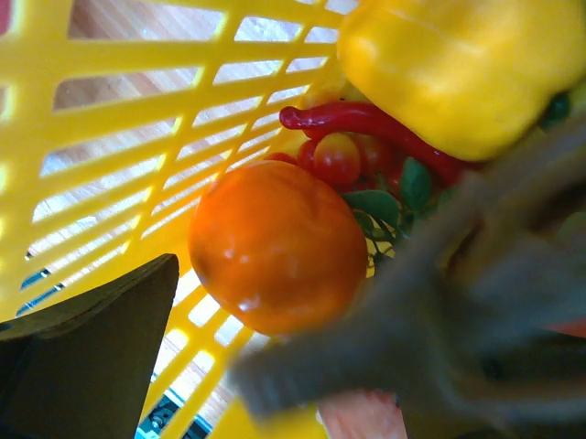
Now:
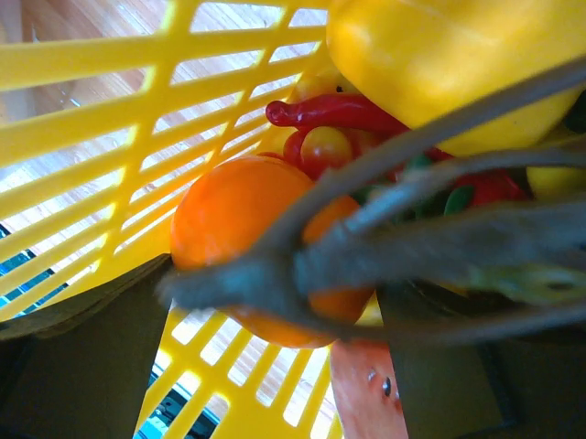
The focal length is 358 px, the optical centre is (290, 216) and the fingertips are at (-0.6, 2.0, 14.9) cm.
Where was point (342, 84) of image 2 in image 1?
[345, 95]
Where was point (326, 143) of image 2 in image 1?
[336, 149]
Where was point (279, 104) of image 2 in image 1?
[292, 109]
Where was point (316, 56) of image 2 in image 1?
[323, 69]
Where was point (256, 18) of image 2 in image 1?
[279, 33]
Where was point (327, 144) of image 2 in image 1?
[337, 150]
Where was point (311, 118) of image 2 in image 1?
[320, 122]
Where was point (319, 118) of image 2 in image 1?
[327, 122]
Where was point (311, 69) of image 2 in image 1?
[318, 82]
